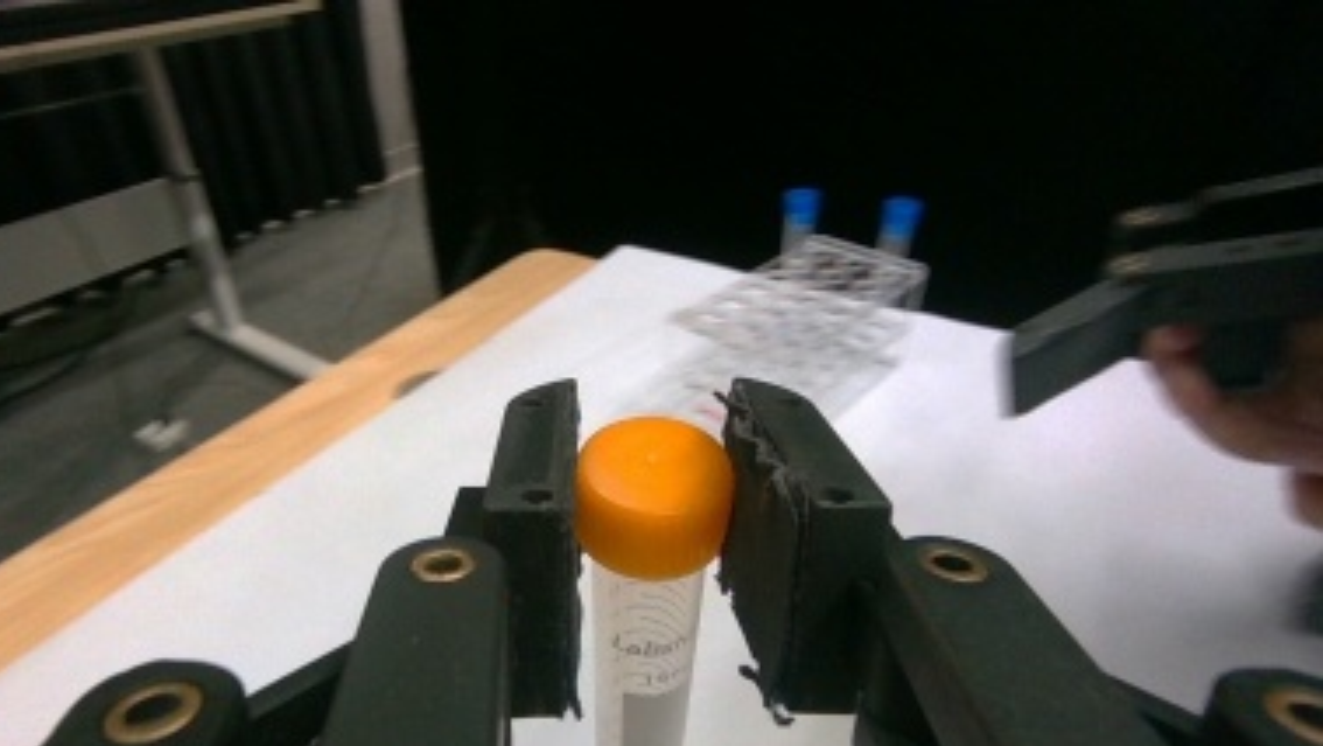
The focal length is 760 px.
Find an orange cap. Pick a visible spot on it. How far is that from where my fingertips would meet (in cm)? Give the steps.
Where the fingertips would meet: pixel (645, 472), depth ~ 11.4 cm
Orange cap: pixel (656, 495), depth ~ 8.8 cm
Forward = object depth - fingertip depth = 8.8 - 11.4 = -2.6 cm
Right of the fingertips ~ -0.1 cm
Down from the fingertips ~ 0.1 cm
Straight-line distance = sqrt(forward**2 + right**2 + down**2) = sqrt((-2.6)**2 + (-0.1)**2 + 0.1**2) = 2.6 cm
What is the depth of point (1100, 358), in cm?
21.4
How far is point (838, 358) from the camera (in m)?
0.482
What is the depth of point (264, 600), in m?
0.359
